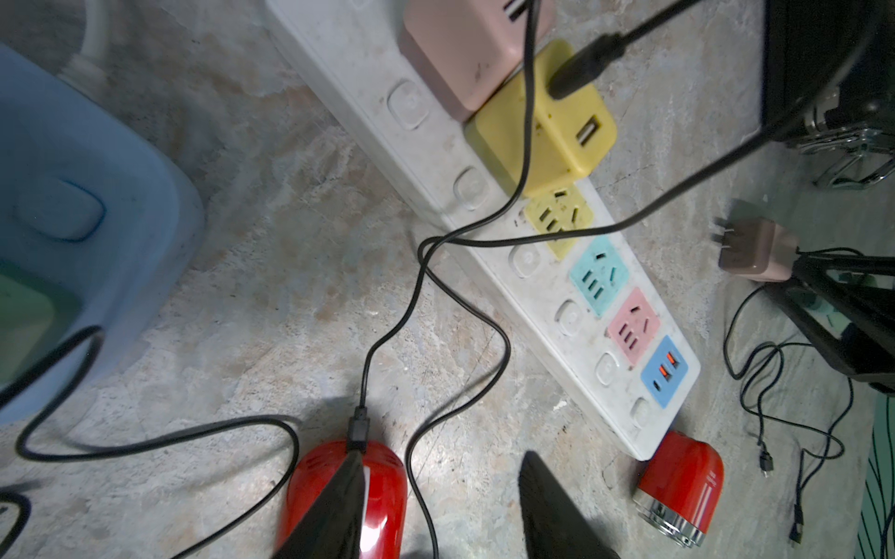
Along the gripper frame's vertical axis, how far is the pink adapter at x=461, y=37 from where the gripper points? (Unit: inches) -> Up 4 in
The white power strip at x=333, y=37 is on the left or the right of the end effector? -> Left
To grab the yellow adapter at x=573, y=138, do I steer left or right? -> Right
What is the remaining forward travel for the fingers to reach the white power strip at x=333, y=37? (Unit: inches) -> 3 in
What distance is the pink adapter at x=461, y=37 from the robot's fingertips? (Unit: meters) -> 0.13 m
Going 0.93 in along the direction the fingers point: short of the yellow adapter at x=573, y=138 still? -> Yes
